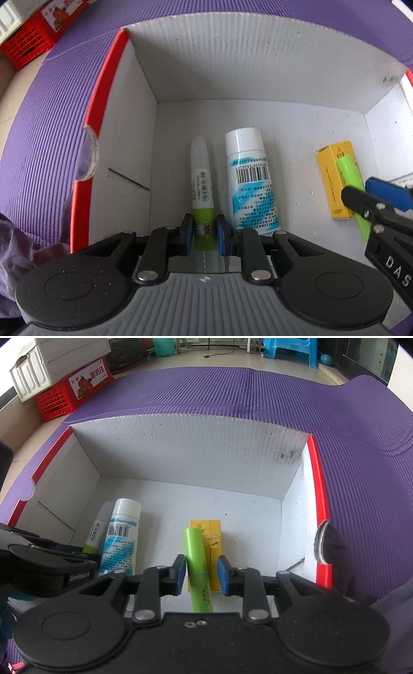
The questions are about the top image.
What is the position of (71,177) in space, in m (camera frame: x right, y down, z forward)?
(-0.171, 0.008, 0.207)

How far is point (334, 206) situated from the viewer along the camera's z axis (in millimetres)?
153

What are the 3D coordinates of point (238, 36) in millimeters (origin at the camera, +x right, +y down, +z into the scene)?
(26, -101, 117)

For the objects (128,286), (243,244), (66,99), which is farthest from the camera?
(66,99)

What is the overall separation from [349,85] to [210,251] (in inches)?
8.43

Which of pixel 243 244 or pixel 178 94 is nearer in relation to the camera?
pixel 243 244

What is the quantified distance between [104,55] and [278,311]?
1.339ft

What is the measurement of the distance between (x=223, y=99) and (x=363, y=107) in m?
0.184

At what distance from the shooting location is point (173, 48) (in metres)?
0.129

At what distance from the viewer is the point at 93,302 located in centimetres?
4.1

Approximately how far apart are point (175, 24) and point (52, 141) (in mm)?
254

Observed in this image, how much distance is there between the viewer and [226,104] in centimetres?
19.8

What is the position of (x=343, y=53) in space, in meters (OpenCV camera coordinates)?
(0.119, -0.102, 0.110)

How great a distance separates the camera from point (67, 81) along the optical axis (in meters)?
0.271

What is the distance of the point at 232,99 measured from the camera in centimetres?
19.8

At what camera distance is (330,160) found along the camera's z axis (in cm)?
15.3

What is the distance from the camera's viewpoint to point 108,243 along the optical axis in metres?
0.081

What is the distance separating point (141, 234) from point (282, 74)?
0.624 feet

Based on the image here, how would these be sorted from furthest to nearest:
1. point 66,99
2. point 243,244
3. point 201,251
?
point 66,99 → point 201,251 → point 243,244

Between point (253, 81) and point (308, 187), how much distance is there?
116 millimetres

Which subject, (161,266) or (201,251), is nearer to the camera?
(161,266)

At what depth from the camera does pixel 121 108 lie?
11.7 cm

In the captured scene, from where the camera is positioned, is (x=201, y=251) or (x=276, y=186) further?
(x=276, y=186)
